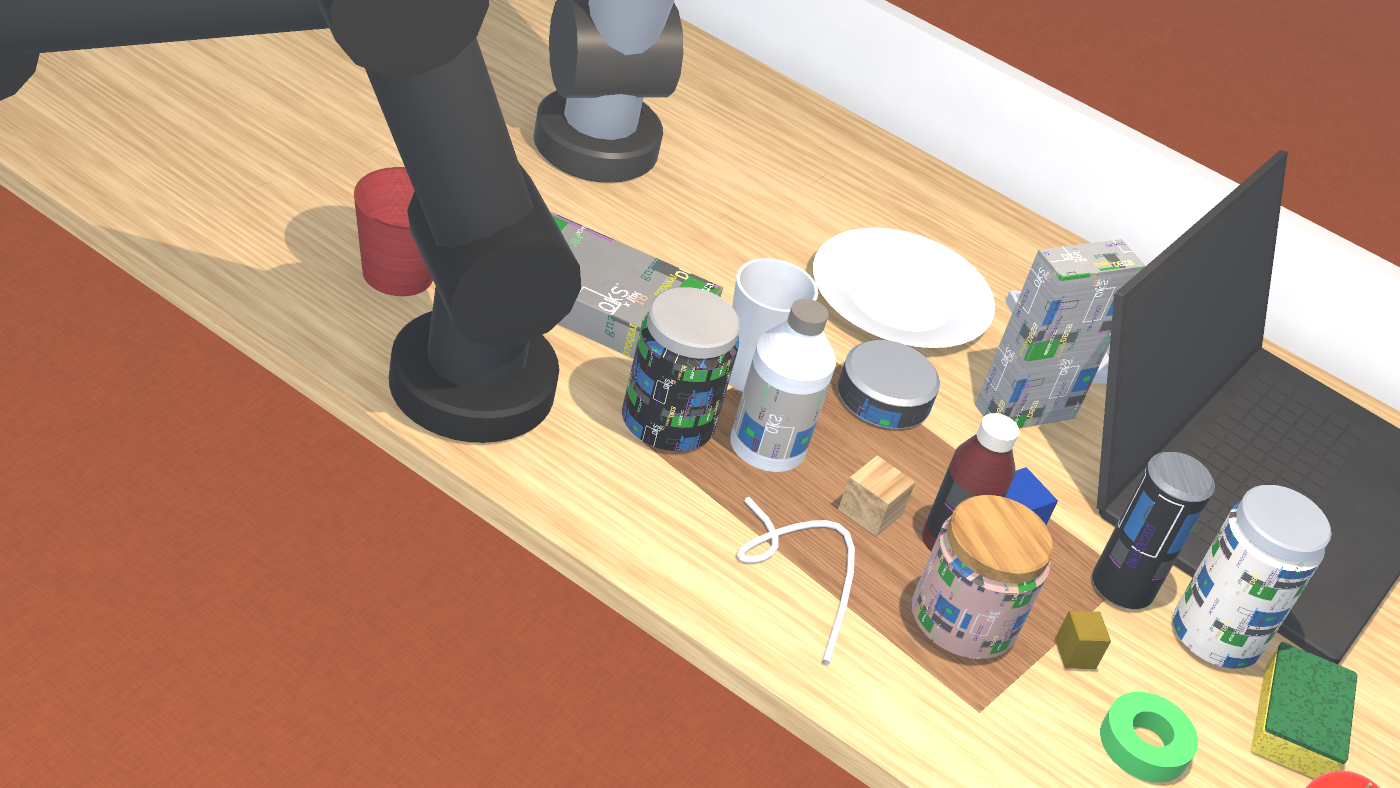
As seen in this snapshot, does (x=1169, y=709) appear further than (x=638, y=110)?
No

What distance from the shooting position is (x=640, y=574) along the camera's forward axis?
4.424ft

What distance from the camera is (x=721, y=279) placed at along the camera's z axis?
5.386ft

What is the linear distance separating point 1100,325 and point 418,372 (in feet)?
1.891

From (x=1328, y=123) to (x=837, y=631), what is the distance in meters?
2.622

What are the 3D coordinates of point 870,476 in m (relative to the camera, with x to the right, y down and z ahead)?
(0.137, 0.066, 1.423)

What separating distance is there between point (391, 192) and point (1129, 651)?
2.391 feet

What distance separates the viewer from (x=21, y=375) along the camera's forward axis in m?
2.331

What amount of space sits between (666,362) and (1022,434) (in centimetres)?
36.1

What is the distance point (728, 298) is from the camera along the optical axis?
1623mm

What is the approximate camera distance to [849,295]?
1.655m

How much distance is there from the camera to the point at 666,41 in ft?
5.423

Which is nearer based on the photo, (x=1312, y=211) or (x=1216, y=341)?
(x=1216, y=341)

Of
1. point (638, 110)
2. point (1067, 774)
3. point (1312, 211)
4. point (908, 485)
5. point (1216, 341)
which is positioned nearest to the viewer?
point (1067, 774)

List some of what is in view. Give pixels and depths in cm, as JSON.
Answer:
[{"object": "jar", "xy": [1252, 576], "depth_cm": 133.0}]

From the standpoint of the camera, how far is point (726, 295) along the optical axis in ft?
5.333

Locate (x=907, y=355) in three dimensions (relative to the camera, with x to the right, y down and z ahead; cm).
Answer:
(18.2, -3.4, 155.5)

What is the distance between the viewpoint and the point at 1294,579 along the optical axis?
1325mm
